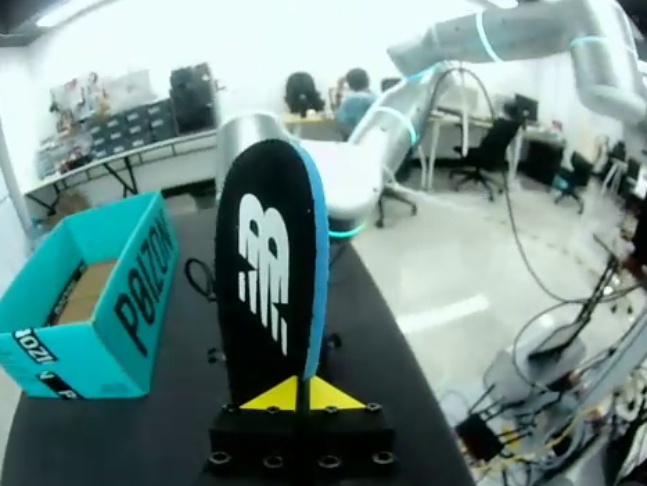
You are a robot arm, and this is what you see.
- What depth does the camera see pixel (x=175, y=61) at?
- Somewhere near 2.178 metres.
- Which sits in front relative to the camera, pixel (x=226, y=72) or pixel (x=424, y=47)?
- Pretty sure it's pixel (x=424, y=47).
- Is pixel (x=358, y=380) or pixel (x=164, y=85) the nearer one?
- Should be pixel (x=358, y=380).
- From where the camera sits, does pixel (x=532, y=367) lie nearer than pixel (x=381, y=321)? Answer yes or no.
- no
- how far away is pixel (x=175, y=61) from pixel (x=424, y=47)
- It comes to 2.756 metres.
